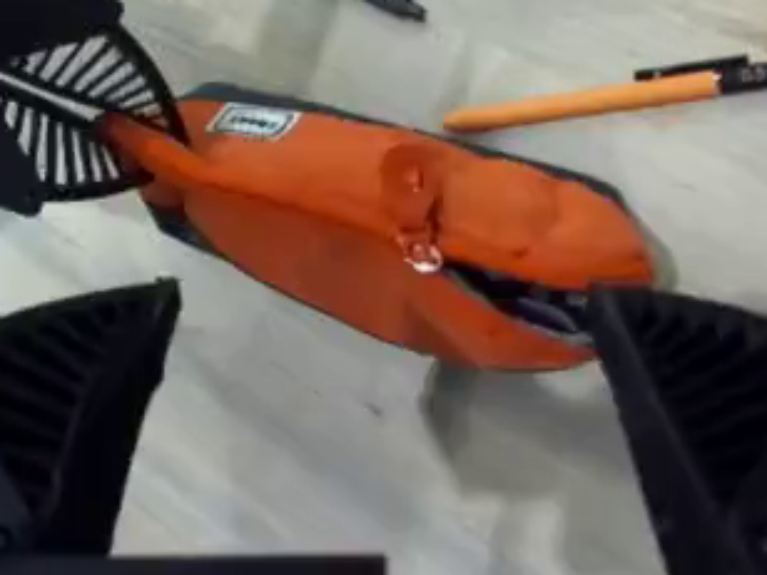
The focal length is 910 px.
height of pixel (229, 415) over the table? Its height is 0.00 m.
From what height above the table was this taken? It's 0.39 m up.
